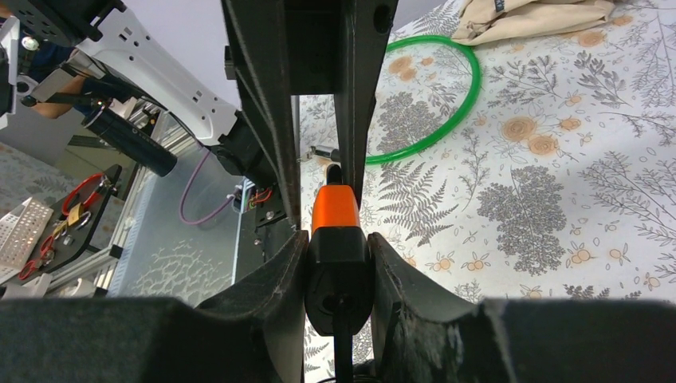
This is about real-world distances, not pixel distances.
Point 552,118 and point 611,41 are 13 cm apart.
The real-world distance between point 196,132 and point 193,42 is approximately 34 cm.
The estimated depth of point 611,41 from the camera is 43 cm.
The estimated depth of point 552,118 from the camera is 42 cm.
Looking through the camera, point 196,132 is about 51 cm away.
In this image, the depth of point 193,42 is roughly 73 cm.
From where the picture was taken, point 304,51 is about 17 cm away.
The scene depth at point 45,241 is 118 cm.
